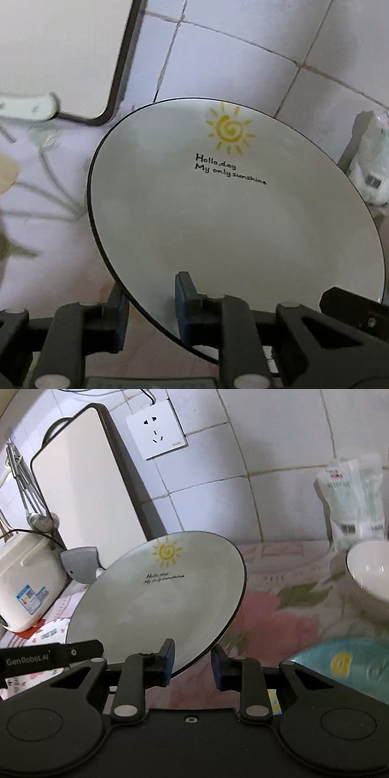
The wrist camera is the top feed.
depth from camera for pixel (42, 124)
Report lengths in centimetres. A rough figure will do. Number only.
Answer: 33
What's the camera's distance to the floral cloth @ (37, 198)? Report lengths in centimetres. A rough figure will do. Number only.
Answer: 27
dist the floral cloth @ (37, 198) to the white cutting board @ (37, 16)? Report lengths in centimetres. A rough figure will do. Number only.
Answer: 19
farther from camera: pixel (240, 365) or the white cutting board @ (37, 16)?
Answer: white cutting board @ (37, 16)
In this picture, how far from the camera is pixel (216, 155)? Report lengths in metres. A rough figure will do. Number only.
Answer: 0.23
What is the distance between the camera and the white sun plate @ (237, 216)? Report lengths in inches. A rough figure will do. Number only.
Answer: 9
